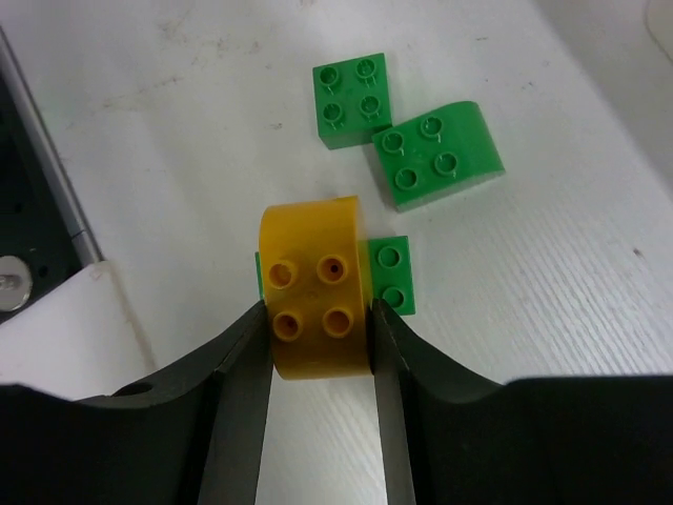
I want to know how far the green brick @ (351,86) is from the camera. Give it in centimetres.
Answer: 17.2
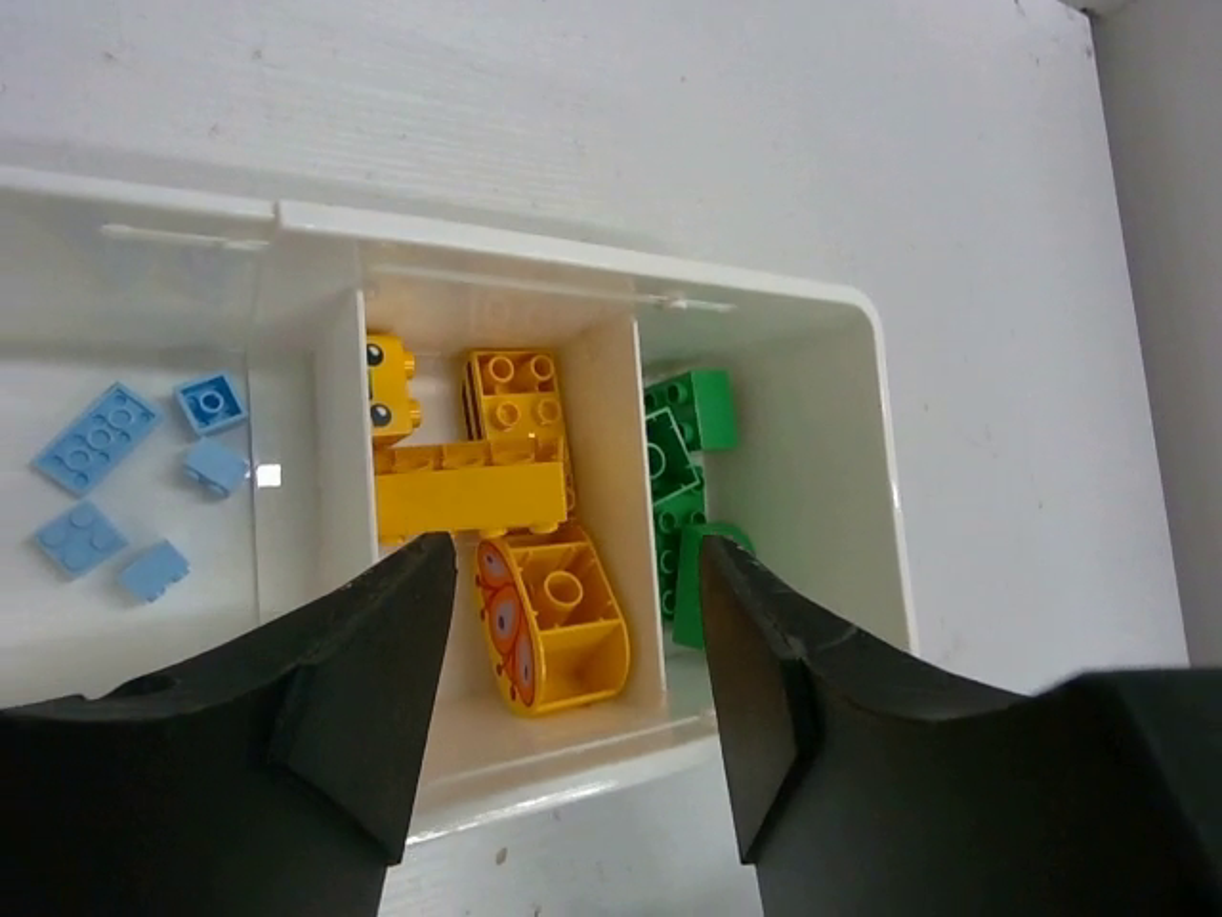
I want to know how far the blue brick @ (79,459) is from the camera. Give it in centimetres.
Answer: 21.2
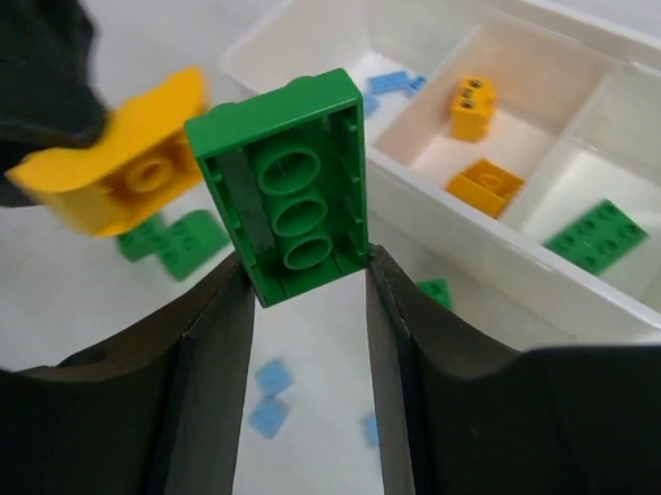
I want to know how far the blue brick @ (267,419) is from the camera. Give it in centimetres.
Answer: 29.8
